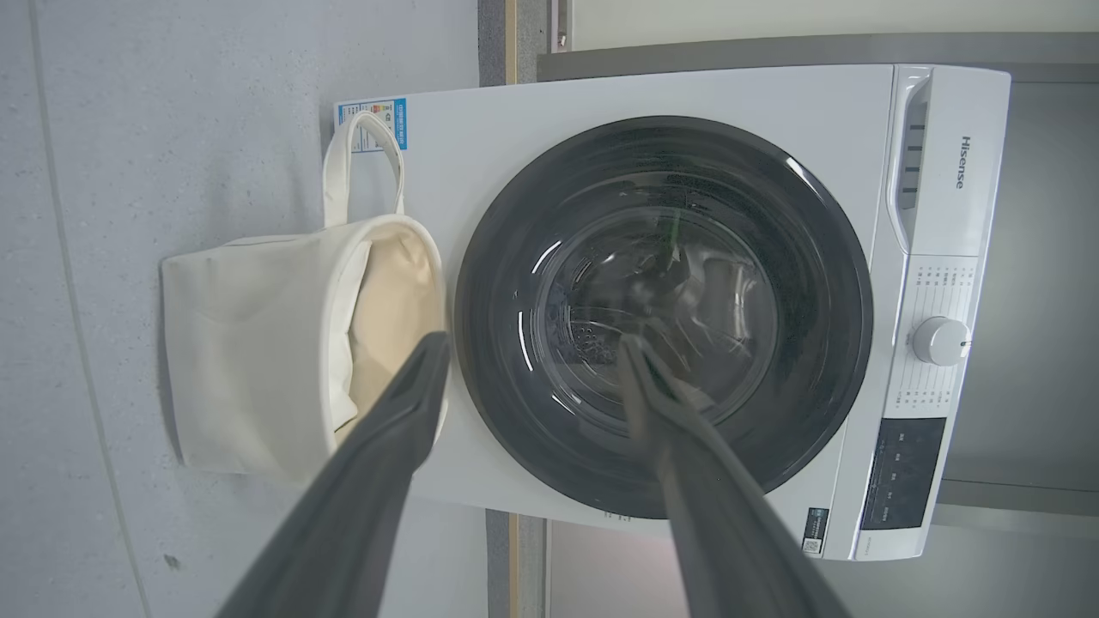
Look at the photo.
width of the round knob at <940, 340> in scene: 5.7 cm
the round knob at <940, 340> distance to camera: 44.4 cm
